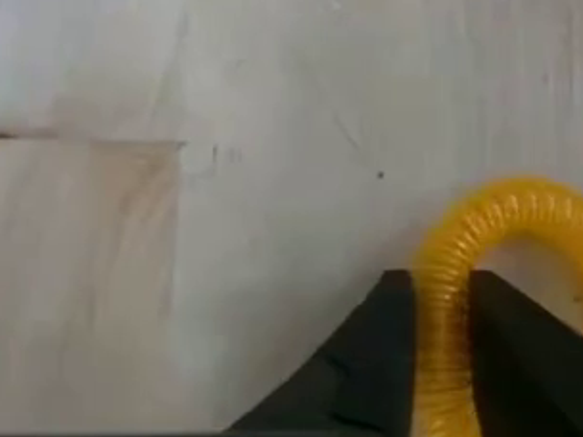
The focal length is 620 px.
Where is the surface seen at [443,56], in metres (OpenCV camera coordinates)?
(0.026, -0.028, 0.103)

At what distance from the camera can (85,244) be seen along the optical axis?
103 mm

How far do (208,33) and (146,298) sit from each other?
44mm

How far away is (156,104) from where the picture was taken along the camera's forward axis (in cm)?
10.5

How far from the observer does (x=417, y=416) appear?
9.2 centimetres

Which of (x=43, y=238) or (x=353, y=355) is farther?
(x=43, y=238)

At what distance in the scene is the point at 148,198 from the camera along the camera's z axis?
103 mm

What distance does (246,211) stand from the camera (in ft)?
0.336

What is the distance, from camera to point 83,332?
0.334 feet

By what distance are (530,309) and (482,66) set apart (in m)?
0.043

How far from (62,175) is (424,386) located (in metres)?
0.065

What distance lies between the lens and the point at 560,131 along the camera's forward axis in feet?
0.332

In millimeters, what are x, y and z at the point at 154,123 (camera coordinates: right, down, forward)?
(-21, -15, 105)

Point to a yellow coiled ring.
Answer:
[560, 253]

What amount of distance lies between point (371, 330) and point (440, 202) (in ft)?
0.098

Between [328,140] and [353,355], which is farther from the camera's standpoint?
[328,140]

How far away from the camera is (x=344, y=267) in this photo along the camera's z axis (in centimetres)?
10.1
